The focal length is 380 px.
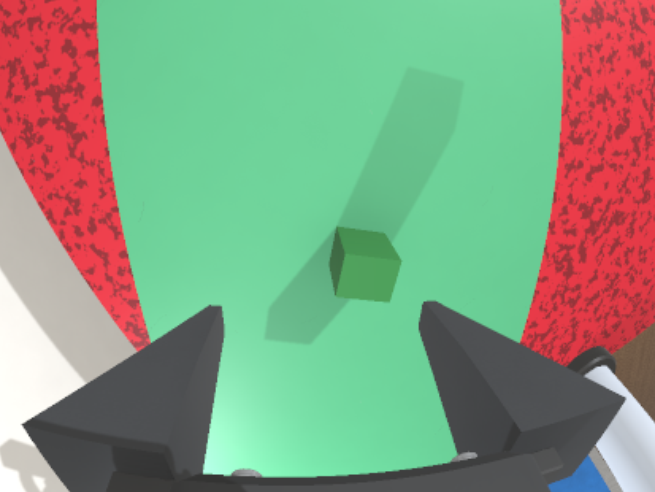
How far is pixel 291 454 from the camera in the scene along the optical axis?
1.207 feet

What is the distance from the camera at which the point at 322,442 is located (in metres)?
0.36

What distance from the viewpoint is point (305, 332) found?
0.30 m

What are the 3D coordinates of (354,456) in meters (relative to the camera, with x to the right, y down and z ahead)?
(0.034, 0.233, 0.378)

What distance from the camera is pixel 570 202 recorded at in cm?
27.9

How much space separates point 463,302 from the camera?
12.00 inches

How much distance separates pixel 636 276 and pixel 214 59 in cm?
45.8

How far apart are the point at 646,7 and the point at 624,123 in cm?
12.0

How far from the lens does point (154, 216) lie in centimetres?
25.2

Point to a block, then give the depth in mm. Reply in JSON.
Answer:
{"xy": [363, 265], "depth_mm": 229}

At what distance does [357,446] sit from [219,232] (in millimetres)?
275

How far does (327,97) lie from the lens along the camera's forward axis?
0.23 meters

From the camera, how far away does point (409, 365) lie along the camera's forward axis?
327 mm

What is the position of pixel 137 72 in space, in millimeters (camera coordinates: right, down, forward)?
(-125, -115, 210)
